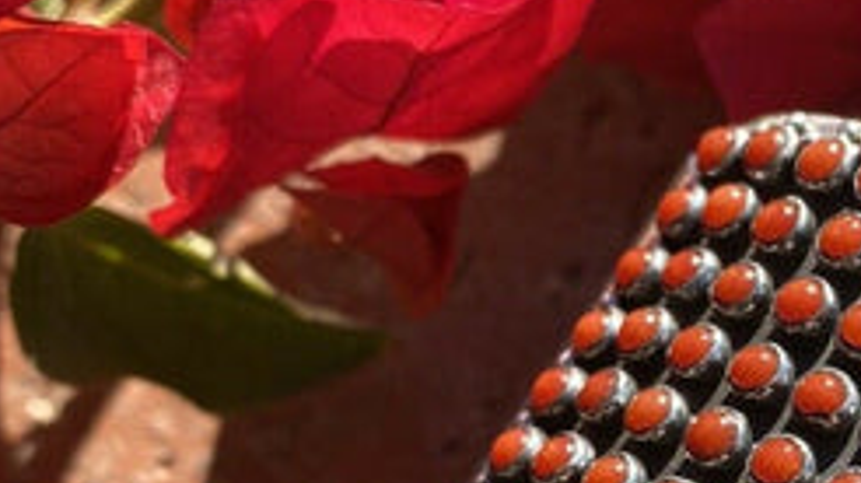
- how far past point (425, 15) is point (8, 439), depth-wise
- 3.6 cm
- depth of the green leaf located at (169, 316)
- 21.5 cm
- What's the range from the camera to point (733, 358)?
- 20.6 cm
- How far from the camera would you say point (652, 8) is?
- 22.8 cm
- The green leaf located at (169, 316) and point (733, 358): distance?
- 3.6 cm
